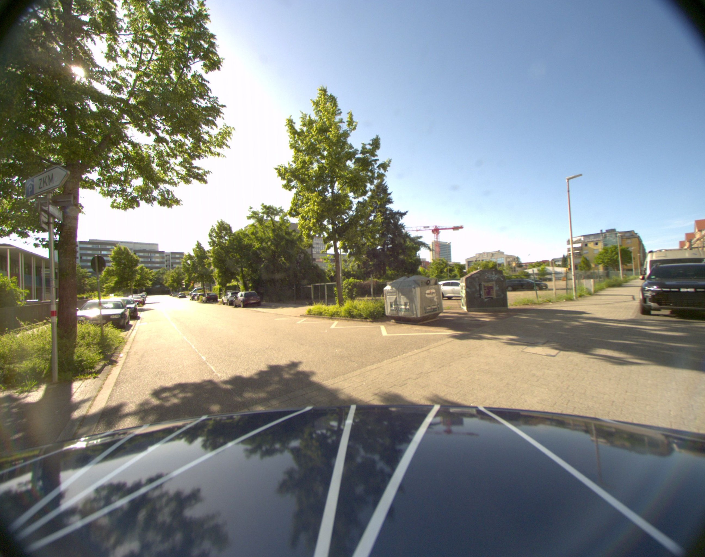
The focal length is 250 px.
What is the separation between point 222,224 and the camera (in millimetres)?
30156

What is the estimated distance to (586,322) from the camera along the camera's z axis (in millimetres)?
7798

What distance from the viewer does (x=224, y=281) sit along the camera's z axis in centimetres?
2896

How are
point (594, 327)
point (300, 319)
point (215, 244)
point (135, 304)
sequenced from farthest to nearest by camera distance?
point (215, 244) → point (135, 304) → point (300, 319) → point (594, 327)

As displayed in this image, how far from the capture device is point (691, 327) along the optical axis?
6.70 meters

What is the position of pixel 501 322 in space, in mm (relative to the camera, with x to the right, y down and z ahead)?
(4984, 1404, 8385)

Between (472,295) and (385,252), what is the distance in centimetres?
3631

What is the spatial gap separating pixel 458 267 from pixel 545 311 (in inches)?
2125

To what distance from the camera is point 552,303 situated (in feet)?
40.7

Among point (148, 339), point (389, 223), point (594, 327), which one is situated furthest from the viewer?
point (389, 223)

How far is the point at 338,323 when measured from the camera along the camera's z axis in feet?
35.5

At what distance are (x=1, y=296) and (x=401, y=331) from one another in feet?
56.5

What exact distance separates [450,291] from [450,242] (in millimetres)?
38602

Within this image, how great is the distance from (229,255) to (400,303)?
90.9ft

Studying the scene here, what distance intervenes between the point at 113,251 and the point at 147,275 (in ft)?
78.3

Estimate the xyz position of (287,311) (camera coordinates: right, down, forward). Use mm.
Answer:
(-4678, 2148, 17524)

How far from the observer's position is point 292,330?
9448 millimetres

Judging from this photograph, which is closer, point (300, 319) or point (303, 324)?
point (303, 324)

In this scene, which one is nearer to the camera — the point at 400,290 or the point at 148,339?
the point at 400,290

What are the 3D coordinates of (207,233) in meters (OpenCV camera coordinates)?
(-17.52, -5.70, 29.53)

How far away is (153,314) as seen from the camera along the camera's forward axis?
20.6 meters

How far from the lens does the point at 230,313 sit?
1807 centimetres

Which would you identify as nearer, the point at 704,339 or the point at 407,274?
the point at 704,339
